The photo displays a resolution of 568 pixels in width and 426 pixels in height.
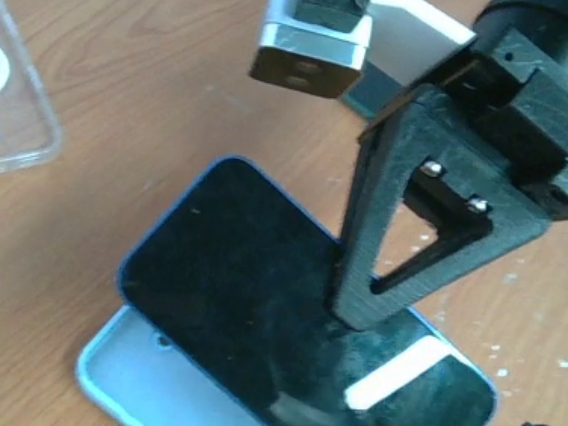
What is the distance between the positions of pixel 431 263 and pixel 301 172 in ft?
0.523

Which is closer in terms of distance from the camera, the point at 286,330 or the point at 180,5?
the point at 286,330

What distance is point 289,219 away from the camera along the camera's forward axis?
0.237m

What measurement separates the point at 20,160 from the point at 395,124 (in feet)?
0.640

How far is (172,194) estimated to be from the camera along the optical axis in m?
0.329

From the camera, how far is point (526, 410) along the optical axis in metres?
0.339

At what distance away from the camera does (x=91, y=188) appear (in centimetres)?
31.1

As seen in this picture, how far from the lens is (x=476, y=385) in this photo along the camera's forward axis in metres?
0.236

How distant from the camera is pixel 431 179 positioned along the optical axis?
0.223 meters

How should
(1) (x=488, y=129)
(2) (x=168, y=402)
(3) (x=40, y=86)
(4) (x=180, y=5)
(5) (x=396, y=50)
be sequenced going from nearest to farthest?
(1) (x=488, y=129), (5) (x=396, y=50), (2) (x=168, y=402), (3) (x=40, y=86), (4) (x=180, y=5)

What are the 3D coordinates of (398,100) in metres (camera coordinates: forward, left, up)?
(0.244, -0.044, 0.044)

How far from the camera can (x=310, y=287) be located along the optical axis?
232 mm

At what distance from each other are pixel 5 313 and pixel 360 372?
160mm

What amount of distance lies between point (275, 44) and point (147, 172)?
5.34 inches

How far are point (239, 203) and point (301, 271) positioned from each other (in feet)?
0.118

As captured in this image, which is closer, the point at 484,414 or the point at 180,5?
the point at 484,414

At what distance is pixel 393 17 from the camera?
0.224 meters

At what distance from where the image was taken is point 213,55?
15.88 inches

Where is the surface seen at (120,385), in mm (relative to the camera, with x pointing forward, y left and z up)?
(259, 74, -79)

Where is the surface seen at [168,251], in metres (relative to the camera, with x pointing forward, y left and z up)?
(0.222, 0.044, -0.015)

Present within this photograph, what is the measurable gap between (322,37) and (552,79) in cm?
7.7

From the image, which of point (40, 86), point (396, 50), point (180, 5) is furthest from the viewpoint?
point (180, 5)

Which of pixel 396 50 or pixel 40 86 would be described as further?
pixel 40 86
